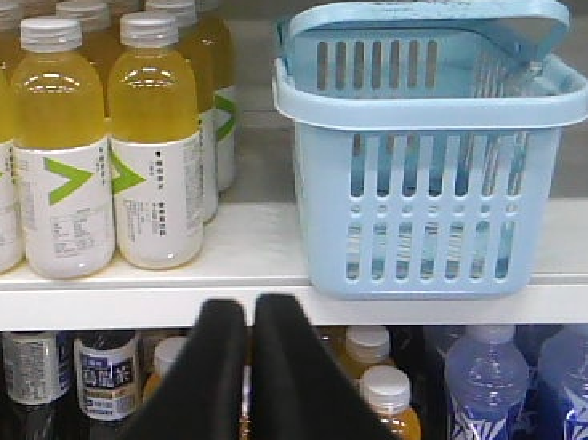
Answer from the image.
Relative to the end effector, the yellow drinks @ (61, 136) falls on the left.
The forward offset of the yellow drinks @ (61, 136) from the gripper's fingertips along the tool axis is 40.2 centimeters.
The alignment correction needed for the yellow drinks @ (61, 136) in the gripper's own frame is 12.0 centimeters left and 11.3 centimeters down.
